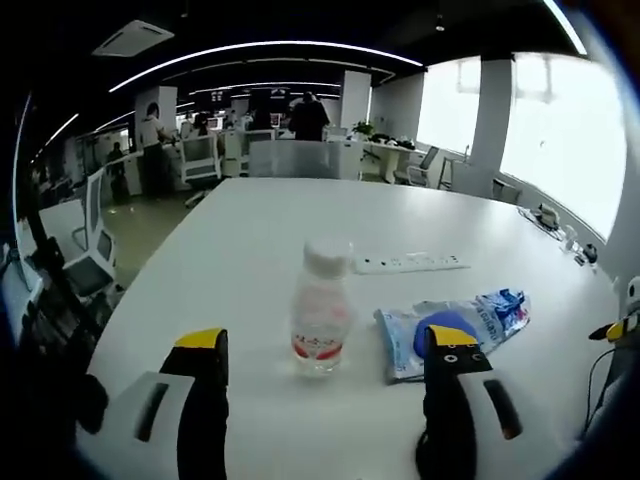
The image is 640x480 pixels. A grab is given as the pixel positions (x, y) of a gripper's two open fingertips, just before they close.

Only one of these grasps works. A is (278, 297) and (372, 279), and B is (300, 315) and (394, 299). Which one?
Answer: A

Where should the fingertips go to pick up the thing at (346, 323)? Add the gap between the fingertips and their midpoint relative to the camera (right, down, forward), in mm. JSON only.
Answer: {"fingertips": [[285, 284], [360, 292]], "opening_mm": 52, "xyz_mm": [-2, 35, 140]}

